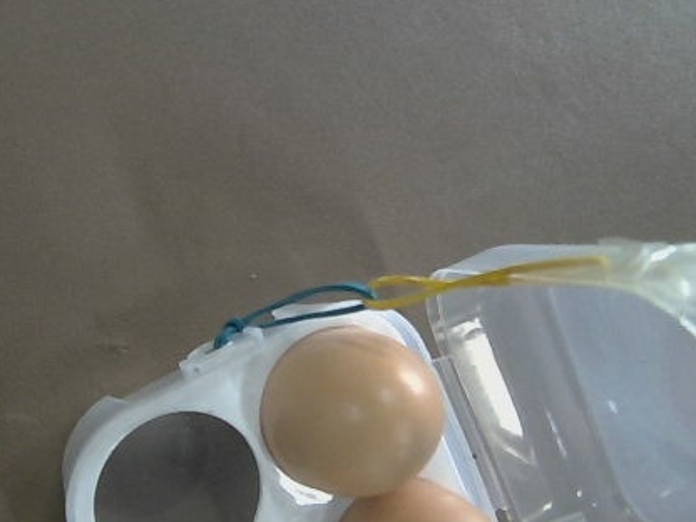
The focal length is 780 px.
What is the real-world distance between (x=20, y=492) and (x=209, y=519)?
55mm

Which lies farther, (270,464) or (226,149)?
(226,149)

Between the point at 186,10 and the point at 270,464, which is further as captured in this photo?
the point at 186,10

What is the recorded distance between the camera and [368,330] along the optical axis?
0.681 feet

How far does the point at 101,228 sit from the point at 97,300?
2.0 cm

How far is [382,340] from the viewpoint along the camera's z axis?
0.20m

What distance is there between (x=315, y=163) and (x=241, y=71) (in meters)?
0.04

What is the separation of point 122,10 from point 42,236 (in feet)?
0.22

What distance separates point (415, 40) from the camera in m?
0.26

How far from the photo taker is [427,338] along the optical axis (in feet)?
0.84

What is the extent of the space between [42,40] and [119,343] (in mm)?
86

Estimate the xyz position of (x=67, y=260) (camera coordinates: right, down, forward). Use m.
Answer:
(-0.077, 0.000, 0.209)

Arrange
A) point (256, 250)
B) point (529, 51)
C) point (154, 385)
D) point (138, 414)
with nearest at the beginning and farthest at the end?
point (138, 414)
point (154, 385)
point (256, 250)
point (529, 51)

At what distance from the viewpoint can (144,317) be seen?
0.22m

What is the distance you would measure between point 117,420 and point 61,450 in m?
0.03

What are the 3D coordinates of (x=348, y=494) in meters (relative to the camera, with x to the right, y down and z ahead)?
(0.000, 0.059, 0.197)

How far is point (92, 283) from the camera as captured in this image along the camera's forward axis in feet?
0.70

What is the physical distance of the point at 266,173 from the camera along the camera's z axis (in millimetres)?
236

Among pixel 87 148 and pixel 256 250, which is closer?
pixel 87 148

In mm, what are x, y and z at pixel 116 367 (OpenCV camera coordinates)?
(-65, 30, 214)

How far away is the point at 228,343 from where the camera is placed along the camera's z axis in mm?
203

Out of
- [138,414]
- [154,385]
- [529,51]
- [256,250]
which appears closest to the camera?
[138,414]

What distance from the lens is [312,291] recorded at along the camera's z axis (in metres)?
0.24
